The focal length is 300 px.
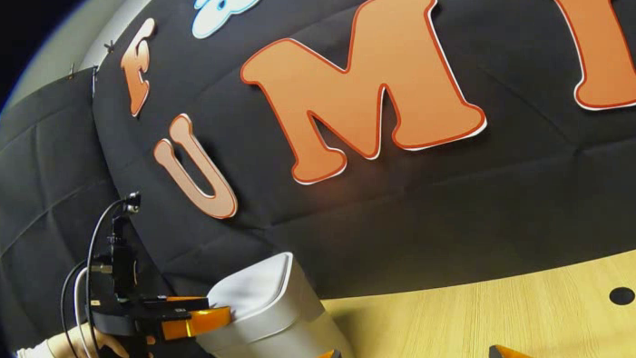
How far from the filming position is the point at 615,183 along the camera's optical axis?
1.019 ft

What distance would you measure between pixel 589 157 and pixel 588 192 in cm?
7.7

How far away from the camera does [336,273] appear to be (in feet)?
2.15

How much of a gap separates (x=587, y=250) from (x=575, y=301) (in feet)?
0.43

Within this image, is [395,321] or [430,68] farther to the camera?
[395,321]

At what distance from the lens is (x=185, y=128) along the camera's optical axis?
0.64 m

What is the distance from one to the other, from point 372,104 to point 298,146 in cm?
16.5

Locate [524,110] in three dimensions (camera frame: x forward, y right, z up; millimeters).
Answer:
(355, 300, 137)

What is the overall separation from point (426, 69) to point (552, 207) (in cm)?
34.8

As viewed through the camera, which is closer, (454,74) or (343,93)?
(454,74)

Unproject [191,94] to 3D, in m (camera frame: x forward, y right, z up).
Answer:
(0.616, -0.310, 0.234)

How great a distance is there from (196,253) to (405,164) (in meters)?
0.64

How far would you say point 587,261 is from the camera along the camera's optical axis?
0.39 m

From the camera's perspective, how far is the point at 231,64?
1.744 feet

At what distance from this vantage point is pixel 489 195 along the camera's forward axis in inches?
17.11

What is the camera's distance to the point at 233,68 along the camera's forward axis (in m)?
0.53

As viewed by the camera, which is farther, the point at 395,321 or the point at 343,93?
the point at 395,321

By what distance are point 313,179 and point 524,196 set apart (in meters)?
0.39

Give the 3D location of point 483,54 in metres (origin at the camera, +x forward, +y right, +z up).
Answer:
(0.351, 0.222, 0.226)

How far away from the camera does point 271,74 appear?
50.1 cm

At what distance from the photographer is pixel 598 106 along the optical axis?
11.31 inches
